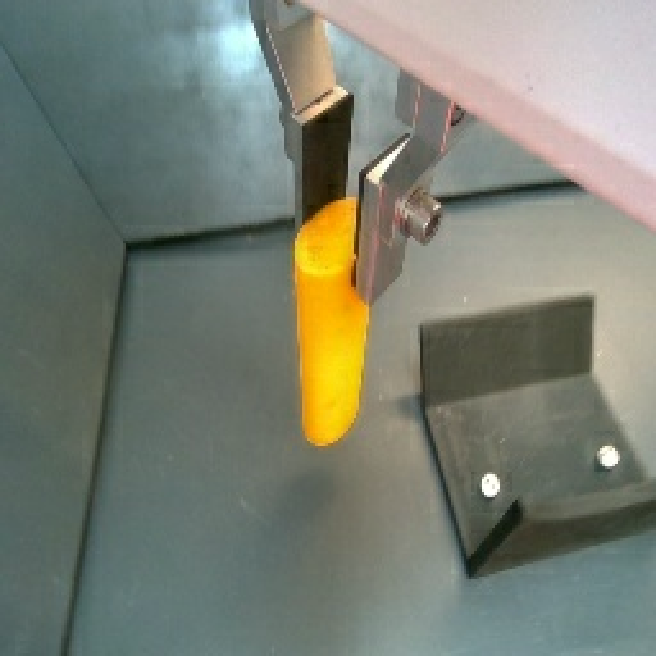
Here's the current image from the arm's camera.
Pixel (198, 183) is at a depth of 32.6 cm.
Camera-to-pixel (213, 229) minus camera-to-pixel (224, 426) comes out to 7.5 cm.
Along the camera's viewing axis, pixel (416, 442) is 25.3 cm out.
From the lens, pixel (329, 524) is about 22.9 cm away.
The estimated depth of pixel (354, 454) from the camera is 24.9 cm.
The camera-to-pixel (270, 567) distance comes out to 21.8 cm.
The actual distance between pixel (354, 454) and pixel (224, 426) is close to 8.4 cm.
